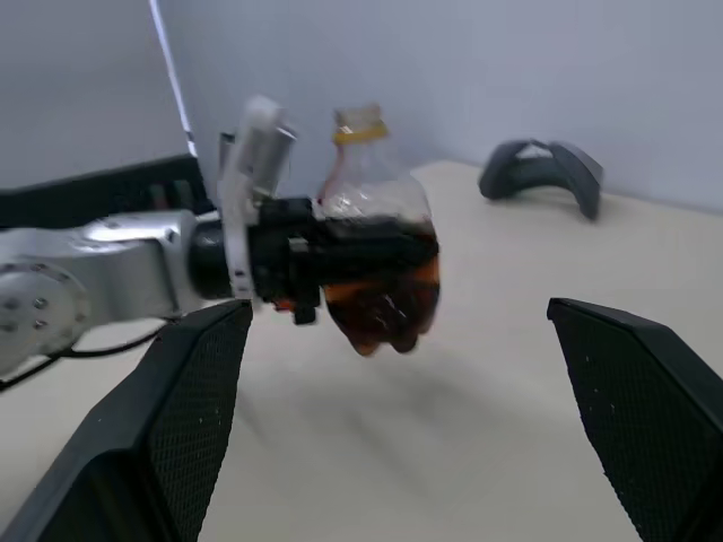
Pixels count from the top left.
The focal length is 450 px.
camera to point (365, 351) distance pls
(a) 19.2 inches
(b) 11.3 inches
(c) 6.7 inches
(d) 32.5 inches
b

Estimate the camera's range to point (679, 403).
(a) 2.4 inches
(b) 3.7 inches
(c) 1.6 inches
a

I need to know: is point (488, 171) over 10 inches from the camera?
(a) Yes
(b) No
a

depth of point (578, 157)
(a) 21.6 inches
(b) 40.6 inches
a

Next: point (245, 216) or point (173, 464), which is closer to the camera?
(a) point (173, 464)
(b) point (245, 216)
a

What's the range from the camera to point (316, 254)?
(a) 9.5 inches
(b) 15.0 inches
a

